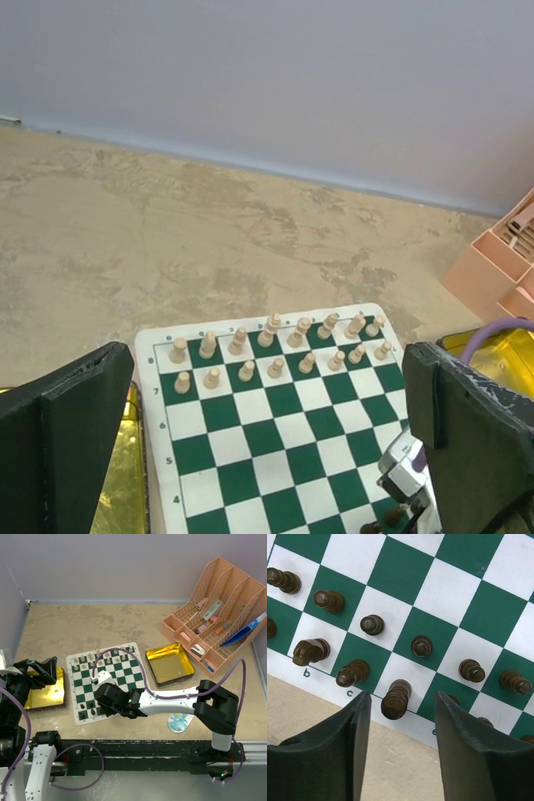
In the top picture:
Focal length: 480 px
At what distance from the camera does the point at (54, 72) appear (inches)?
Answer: I'd say 27.1 in.
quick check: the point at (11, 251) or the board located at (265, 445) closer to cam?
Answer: The board located at (265, 445) is the nearer one.
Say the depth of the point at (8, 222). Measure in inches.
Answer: Depth: 23.8 in.
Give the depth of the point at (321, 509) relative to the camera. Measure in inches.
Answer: It's 18.6 in away.
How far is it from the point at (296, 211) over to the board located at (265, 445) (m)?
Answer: Roughly 0.383 m.
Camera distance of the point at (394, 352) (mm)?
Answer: Somewhere near 621 mm.
